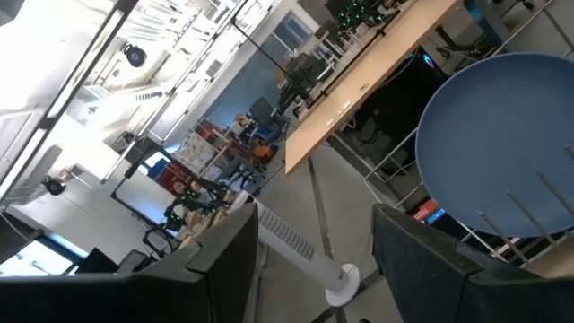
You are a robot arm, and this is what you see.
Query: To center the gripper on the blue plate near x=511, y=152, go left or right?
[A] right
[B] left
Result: A
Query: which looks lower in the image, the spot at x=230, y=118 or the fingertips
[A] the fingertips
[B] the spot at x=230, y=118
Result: A
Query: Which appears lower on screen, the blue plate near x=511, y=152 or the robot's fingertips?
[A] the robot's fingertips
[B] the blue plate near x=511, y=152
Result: A
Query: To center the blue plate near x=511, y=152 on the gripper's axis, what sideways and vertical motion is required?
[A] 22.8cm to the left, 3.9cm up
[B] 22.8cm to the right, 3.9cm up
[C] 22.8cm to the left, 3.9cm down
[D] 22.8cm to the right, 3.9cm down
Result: D
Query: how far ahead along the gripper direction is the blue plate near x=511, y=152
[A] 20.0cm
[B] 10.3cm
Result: A
